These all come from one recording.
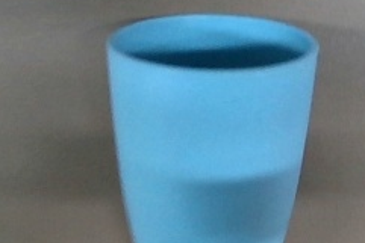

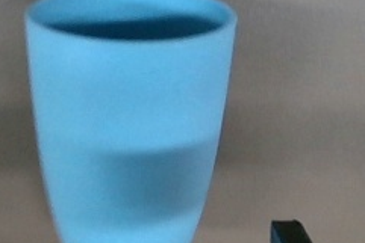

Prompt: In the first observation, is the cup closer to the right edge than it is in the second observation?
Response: Yes.

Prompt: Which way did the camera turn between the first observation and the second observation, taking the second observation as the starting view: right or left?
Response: Left.

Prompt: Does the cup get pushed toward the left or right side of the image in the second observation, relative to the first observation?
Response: Left.

